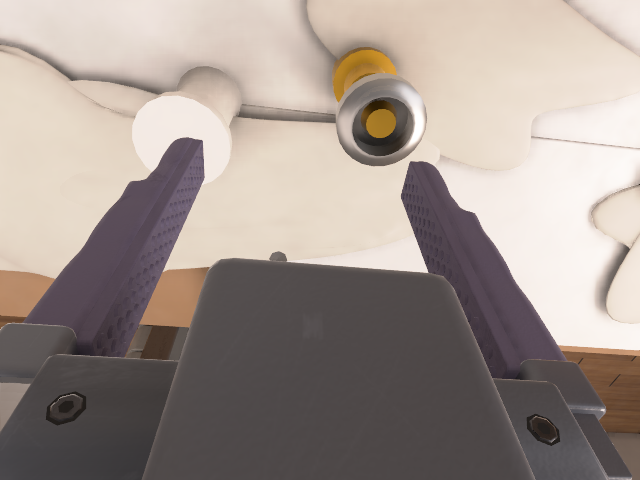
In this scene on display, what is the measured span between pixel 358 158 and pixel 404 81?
4.5 centimetres

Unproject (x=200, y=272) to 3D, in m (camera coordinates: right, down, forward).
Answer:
(-0.123, 0.034, 0.424)

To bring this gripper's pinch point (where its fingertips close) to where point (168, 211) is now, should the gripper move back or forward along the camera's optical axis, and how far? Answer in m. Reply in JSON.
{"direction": "back", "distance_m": 0.047}

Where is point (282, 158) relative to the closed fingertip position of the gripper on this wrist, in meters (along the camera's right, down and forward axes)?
(-0.024, -0.035, 0.155)

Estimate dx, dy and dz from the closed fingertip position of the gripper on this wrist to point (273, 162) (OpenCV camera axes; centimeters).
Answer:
(-3.1, -3.2, 15.6)

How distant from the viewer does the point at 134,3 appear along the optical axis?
0.880ft

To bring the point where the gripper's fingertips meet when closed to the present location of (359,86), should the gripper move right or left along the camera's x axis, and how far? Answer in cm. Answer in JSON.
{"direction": "right", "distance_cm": 2.5}

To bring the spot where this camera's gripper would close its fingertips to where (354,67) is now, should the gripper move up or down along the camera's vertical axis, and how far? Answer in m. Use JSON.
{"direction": "up", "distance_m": 0.084}

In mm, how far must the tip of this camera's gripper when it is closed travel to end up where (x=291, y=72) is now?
160

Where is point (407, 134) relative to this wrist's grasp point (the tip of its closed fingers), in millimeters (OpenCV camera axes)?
(53, -29, 57)

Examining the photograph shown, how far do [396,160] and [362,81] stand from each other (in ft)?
0.152

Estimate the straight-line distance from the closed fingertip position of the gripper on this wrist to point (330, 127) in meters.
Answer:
0.154

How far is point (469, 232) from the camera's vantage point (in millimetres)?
123

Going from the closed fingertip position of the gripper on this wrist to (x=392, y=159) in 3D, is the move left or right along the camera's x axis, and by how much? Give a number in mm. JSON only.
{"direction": "right", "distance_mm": 45}

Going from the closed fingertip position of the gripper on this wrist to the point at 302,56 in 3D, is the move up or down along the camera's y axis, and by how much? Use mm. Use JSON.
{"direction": "up", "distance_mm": 101}

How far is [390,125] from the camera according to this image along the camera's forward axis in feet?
0.723

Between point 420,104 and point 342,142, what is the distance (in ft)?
0.145

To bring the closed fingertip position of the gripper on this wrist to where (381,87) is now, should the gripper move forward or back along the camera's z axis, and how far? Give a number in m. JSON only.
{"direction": "forward", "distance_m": 0.038}

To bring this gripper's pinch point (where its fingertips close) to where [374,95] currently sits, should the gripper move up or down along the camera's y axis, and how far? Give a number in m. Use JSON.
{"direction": "up", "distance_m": 0.043}

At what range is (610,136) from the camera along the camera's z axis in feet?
1.082
